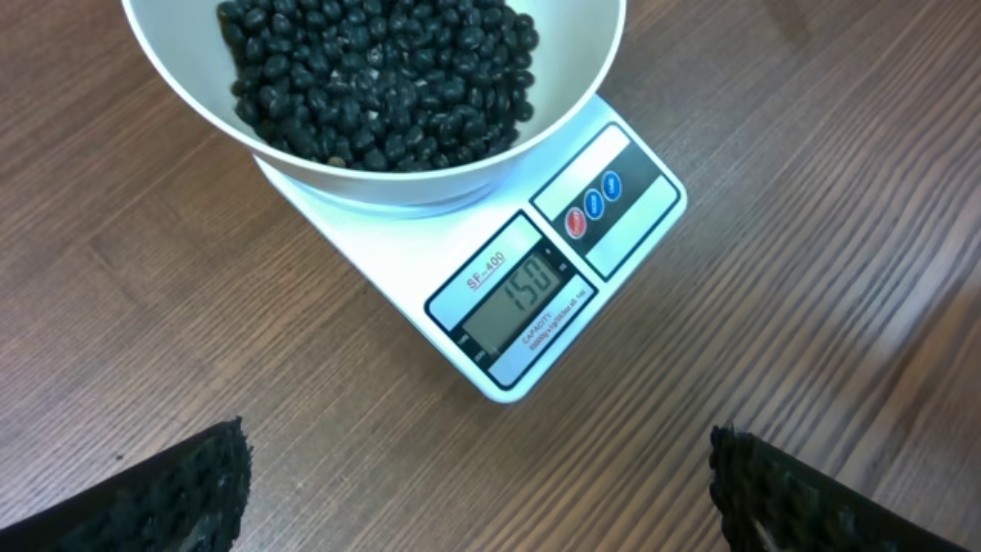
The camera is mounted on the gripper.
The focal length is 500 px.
Query: Does a rightward nudge carry the white bowl near 175,23 toward the centre or away from the centre of the image?
Result: toward the centre
Query: Hit the white bowl near 175,23 sideways toward the farthest side edge of the frame. Which way is that, left or right?
Result: right
